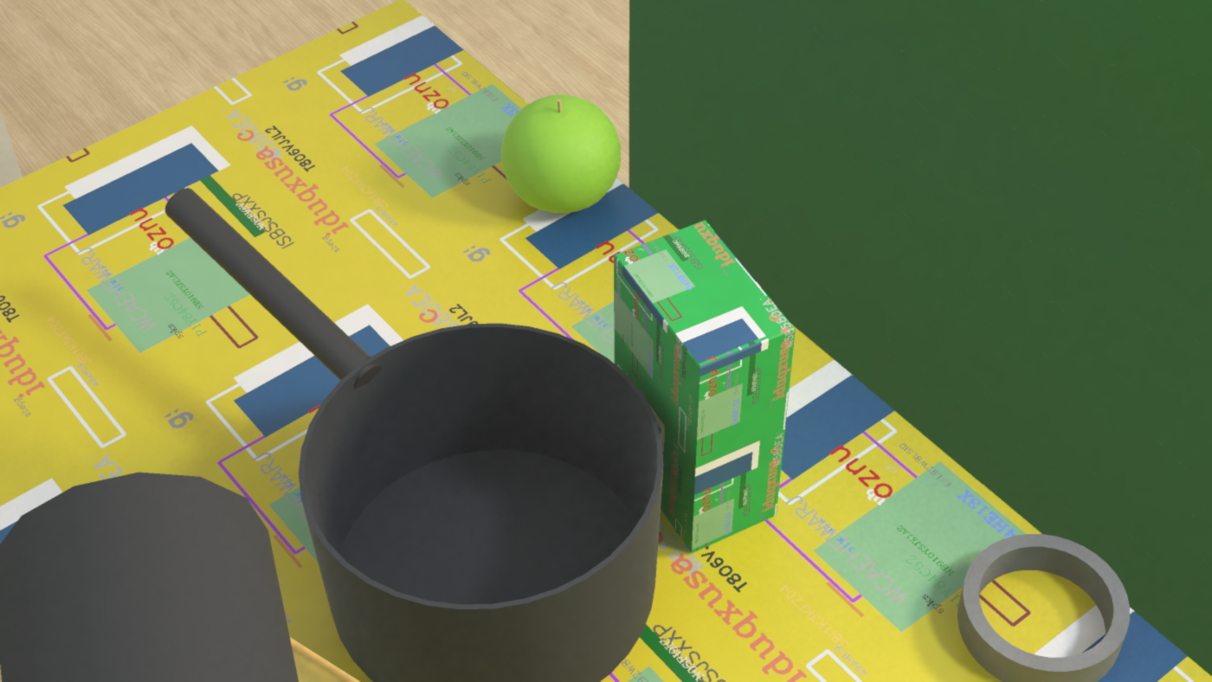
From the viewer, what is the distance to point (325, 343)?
3.443 feet

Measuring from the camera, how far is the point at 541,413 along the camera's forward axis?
1109 millimetres

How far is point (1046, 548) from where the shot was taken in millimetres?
1064

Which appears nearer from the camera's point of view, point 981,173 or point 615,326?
point 615,326

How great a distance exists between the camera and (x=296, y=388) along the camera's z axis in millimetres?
1182

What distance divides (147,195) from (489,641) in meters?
0.516

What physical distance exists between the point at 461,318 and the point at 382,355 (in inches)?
7.09

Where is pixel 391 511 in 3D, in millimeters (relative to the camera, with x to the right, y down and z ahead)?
(-131, 104, 1109)

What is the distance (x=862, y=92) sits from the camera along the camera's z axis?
56.93 inches

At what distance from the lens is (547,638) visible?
0.964 metres

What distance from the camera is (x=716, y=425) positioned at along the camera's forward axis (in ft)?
3.312

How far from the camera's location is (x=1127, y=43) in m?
1.191

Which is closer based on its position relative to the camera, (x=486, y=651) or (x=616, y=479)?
(x=486, y=651)

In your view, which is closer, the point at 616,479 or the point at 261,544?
the point at 261,544

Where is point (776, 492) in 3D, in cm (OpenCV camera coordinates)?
(10.2, 9.1, 109.1)

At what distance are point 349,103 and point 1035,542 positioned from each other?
2.030 ft

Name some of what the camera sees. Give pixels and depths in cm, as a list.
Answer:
- box [706,378]: 97.5 cm

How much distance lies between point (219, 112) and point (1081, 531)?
0.769 metres
